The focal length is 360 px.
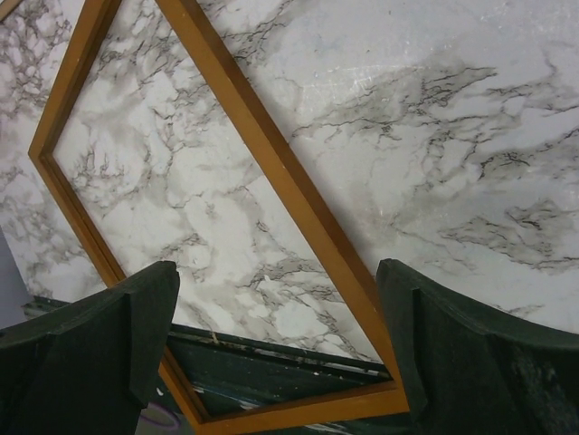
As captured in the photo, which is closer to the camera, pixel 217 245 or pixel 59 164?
pixel 217 245

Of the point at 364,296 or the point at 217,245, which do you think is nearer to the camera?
the point at 364,296

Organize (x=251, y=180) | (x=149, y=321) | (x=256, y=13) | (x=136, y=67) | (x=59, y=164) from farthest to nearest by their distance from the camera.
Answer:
(x=59, y=164)
(x=136, y=67)
(x=251, y=180)
(x=256, y=13)
(x=149, y=321)

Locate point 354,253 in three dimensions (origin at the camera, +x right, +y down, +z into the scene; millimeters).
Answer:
(47, 25, 268)

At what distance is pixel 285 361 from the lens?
0.357 metres

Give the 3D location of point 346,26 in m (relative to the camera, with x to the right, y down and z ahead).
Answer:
(0.035, -0.123, 0.225)

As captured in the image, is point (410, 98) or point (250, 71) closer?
point (410, 98)

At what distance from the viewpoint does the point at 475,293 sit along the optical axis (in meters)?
0.235

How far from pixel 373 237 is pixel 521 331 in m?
0.193

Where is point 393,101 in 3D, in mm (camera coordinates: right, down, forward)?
(64, -74, 225)

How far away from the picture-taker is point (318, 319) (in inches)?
12.38

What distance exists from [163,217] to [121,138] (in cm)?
9.7

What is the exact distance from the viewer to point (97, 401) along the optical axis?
0.283 ft

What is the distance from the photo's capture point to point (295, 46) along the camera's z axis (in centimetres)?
24.7

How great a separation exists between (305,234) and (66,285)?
0.508 meters

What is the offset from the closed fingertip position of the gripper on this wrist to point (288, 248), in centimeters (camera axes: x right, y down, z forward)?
(0.3, 0.6, 15.8)

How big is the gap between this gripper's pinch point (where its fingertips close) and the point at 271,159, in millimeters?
129

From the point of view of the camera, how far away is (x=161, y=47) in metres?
0.312

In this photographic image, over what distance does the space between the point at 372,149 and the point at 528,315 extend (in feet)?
0.477

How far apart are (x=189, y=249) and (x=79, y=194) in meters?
0.204

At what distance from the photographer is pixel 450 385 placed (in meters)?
0.083

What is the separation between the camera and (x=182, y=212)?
0.367 meters

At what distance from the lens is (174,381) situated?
445mm

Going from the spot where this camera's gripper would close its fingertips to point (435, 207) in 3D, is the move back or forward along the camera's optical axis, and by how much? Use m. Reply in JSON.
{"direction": "forward", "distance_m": 0.082}

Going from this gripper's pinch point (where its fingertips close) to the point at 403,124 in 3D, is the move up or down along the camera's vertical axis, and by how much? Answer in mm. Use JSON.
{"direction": "up", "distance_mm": 80}

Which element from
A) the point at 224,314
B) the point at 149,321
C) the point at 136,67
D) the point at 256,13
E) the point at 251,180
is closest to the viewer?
the point at 149,321

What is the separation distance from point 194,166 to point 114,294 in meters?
0.249
